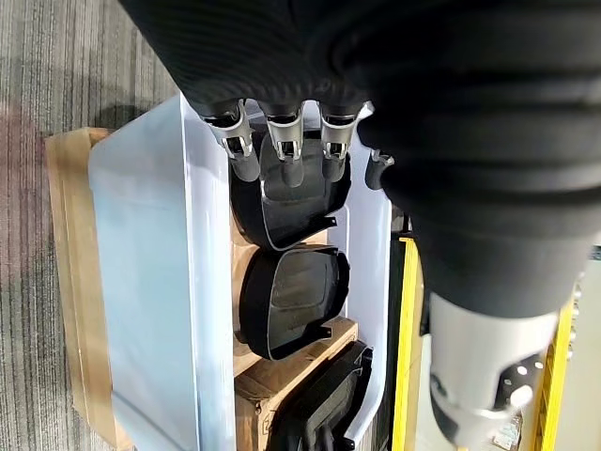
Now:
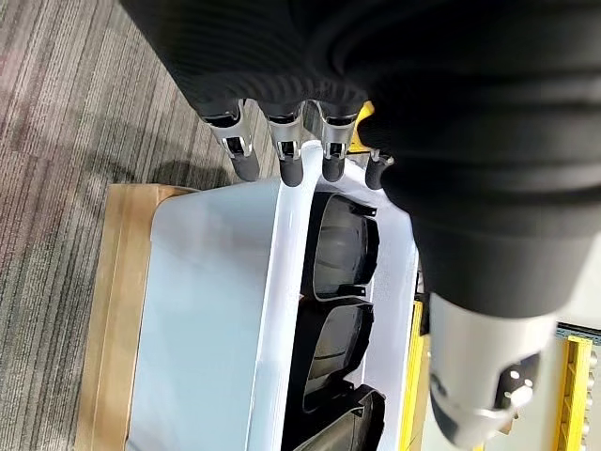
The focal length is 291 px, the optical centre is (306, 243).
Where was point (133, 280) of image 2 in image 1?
[86, 236]
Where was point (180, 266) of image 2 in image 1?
[122, 212]
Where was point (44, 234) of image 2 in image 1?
out of view
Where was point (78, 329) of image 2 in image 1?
[49, 295]
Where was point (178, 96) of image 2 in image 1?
[105, 27]
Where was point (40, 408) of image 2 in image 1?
[28, 374]
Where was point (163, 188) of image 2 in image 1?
[94, 130]
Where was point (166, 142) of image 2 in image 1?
[102, 84]
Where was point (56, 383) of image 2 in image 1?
[39, 349]
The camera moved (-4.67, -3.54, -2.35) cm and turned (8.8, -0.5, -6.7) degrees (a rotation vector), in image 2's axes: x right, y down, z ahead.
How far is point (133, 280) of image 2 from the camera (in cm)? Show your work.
Match in image 1: (86, 236)
Lens distortion: small
Without the rotation = (86, 236) rotated by (-8.8, 0.5, 6.7) degrees = (89, 255)
Parallax in x = 89 - 133 = -44 px
Pixels from centre = 89 - 306 = -217 px
Depth = (focal length * move right - pixels from centre * move ahead) / parallax = (291 * (-4.67) - (-217) * (-2.35)) / (-44) = (-1358.97 - 509.95) / (-44) = -1868.92 / (-44) = 42.5 cm
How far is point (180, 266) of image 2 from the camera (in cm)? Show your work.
Match in image 1: (122, 212)
Lens distortion: small
Without the rotation = (122, 212) rotated by (-8.8, 0.5, 6.7) degrees = (130, 236)
Parallax in x = 130 - 180 = -50 px
Pixels from centre = 130 - 306 = -176 px
Depth = (focal length * move right - pixels from centre * move ahead) / parallax = (291 * (-4.67) - (-176) * (-2.35)) / (-50) = (-1358.97 - 413.6) / (-50) = -1772.57 / (-50) = 35.5 cm
